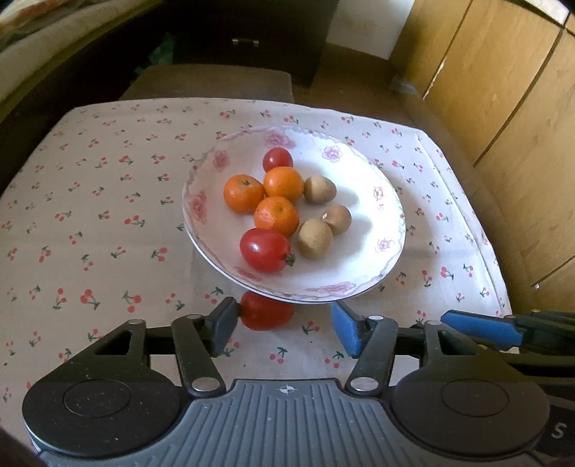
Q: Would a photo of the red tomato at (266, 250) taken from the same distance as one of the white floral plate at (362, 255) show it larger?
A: no
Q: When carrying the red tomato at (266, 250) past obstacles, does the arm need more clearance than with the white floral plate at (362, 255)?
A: no
